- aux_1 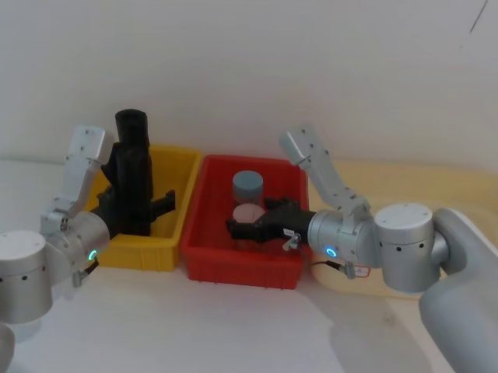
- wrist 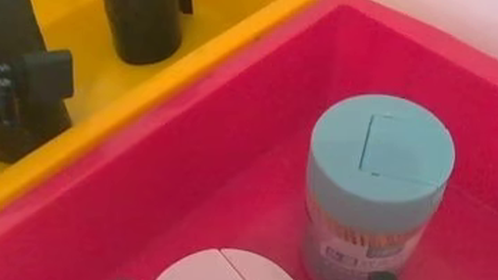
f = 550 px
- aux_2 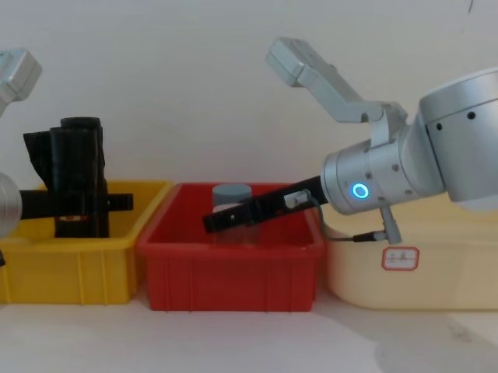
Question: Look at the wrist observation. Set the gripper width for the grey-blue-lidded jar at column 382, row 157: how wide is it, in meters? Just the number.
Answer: 0.045

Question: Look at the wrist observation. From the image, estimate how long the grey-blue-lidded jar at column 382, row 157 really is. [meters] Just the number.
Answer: 0.068

